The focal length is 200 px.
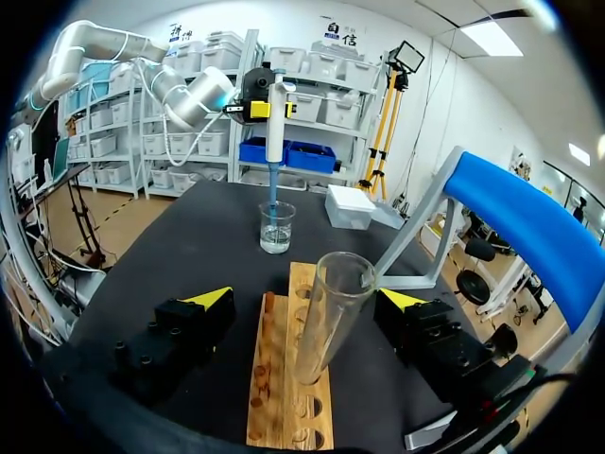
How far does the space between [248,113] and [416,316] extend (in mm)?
365

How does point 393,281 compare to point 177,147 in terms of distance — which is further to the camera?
point 177,147

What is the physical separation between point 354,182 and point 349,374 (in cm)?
179.6

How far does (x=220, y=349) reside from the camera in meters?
0.194

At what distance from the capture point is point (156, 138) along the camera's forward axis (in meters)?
1.477

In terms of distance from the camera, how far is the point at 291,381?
0.114m

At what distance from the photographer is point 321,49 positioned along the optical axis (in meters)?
1.564

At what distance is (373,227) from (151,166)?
254.7 centimetres

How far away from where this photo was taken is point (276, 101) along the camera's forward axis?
24.0 centimetres

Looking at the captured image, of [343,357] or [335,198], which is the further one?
[335,198]

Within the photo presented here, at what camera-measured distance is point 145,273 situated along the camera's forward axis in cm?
25.2

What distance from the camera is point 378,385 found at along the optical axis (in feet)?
0.574

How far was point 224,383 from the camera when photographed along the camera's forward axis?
15.5 cm

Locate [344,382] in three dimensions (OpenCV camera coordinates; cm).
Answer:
(4.6, 19.6, 18.0)

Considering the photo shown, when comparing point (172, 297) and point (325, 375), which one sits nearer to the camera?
point (325, 375)

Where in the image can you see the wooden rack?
[283,397]

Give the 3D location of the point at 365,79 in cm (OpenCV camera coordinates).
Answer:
(50.2, -120.9, 134.0)

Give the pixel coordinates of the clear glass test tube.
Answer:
(331, 317)

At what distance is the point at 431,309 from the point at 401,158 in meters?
2.553
